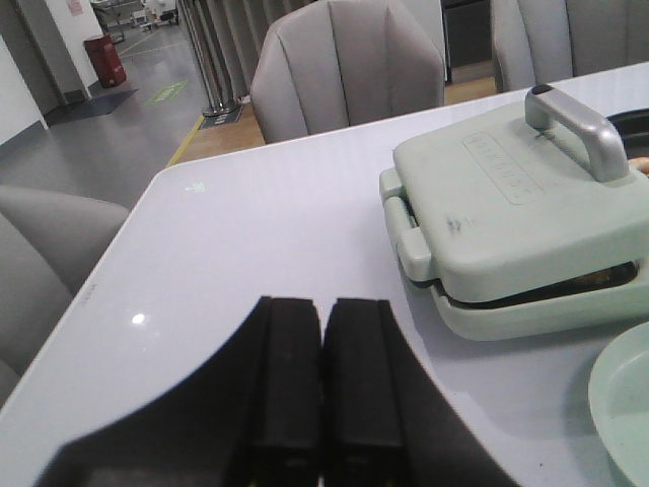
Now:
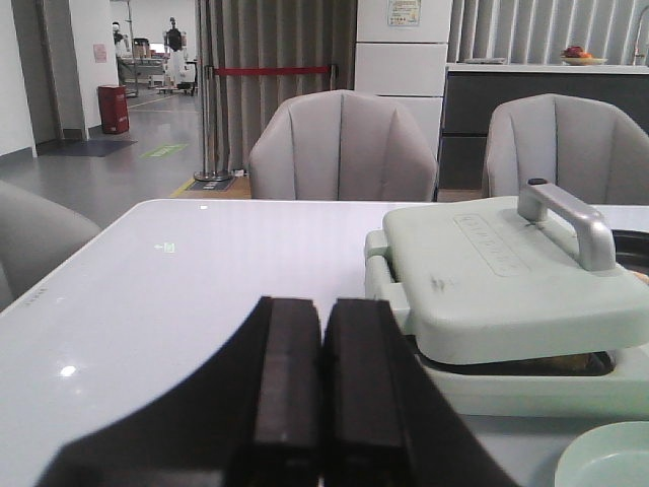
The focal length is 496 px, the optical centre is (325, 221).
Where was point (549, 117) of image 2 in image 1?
out of view
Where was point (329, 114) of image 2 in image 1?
[319, 28]
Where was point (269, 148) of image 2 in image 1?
[267, 82]
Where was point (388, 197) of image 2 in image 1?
[398, 103]
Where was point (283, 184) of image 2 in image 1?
[290, 116]
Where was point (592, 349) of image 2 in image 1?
[613, 264]
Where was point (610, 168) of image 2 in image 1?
[628, 17]
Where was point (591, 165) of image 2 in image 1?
[607, 18]
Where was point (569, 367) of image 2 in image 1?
[592, 281]
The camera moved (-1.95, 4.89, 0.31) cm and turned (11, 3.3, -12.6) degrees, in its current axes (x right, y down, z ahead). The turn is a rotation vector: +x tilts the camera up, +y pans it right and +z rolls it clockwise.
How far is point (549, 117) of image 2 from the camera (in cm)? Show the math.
Match in image 1: out of view, so can't triangulate
Estimated depth ≈ 136.9 cm
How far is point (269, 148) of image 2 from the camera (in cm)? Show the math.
Match in image 1: (267, 82)
Lens distortion: small
With the camera's turn undone = (267, 82) rotated by (-11, -3.3, 12.6) degrees = (261, 167)
Disparity in y = 167 - 148 = 19 px
Pixels from centre = 167 - 221 = -54 px
Depth = (focal length · move down - pixels from centre · move ahead) / disparity = (496 · 4.89 - (-54) · 0.31) / 19 = (2425.44 - (-16.74)) / 19 = 2442.18 / 19 = 128.5 cm
